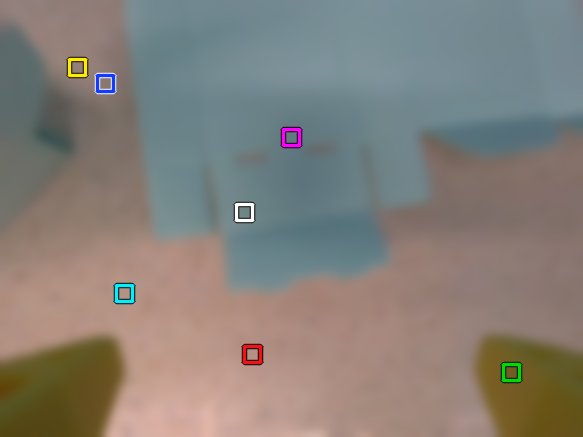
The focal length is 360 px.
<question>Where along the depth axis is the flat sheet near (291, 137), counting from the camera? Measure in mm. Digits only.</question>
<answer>233</answer>
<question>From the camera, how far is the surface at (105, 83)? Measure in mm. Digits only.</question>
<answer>225</answer>
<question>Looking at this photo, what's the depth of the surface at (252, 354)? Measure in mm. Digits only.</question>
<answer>217</answer>
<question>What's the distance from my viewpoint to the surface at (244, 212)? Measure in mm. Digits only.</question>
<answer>225</answer>
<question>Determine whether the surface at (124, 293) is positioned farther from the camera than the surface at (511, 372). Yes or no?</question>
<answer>Yes.</answer>
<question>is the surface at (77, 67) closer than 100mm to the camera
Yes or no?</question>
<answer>No.</answer>
